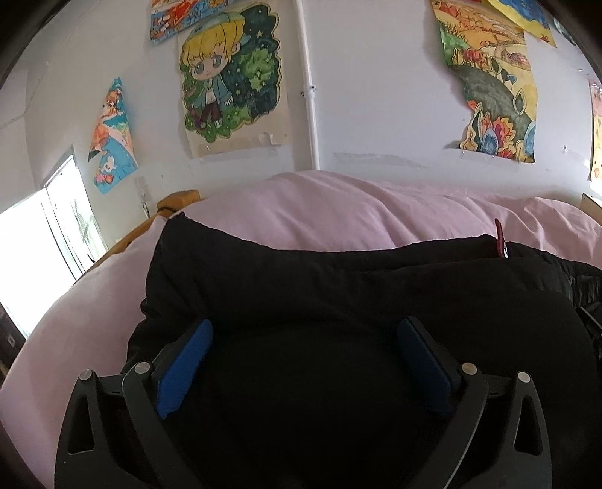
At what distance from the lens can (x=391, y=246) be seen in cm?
20.6

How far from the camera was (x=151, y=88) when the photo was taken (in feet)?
1.218

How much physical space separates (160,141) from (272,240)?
19.07 inches

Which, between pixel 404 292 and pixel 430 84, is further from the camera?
pixel 430 84

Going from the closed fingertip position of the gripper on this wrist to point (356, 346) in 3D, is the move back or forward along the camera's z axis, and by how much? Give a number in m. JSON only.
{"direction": "back", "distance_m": 0.020}

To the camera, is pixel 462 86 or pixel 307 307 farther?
pixel 462 86

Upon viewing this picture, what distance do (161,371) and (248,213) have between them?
0.647 feet

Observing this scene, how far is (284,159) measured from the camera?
43.8cm

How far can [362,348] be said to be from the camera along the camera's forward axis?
10.9 centimetres

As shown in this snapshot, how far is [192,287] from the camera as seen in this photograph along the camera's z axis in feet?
0.418

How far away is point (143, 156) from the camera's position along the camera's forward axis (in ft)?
1.588

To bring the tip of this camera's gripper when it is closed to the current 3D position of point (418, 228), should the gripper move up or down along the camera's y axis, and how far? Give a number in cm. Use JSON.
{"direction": "up", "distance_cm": 6.0}

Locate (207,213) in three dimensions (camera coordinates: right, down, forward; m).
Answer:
(-0.110, -0.048, 0.255)

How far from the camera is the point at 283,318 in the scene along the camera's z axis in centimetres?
12.4

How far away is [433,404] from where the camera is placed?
65 millimetres

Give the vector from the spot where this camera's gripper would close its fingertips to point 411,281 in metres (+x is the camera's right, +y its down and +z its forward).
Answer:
(0.072, -0.016, 0.006)

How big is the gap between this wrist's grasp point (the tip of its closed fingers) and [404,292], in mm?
66

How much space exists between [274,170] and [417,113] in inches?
12.25

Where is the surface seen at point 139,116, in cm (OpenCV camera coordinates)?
(-42.5, -36.3, 41.8)

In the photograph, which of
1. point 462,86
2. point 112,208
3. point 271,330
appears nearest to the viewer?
point 271,330

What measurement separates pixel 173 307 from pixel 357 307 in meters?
0.109

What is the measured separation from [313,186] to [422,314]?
0.670 ft

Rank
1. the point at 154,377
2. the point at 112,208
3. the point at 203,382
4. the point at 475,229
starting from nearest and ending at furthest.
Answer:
the point at 154,377, the point at 203,382, the point at 475,229, the point at 112,208

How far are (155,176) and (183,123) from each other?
0.183 m

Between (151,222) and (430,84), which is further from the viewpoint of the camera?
(151,222)

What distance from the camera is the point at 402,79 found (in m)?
0.300

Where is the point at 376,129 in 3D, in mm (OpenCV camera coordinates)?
(141, -231, 369)
